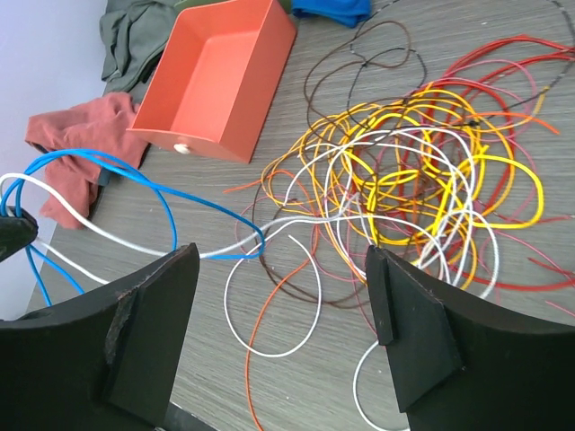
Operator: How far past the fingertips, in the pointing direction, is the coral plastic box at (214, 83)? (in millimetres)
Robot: Looks like 393 mm.
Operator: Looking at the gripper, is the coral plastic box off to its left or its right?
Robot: Left, as far as I can tell.
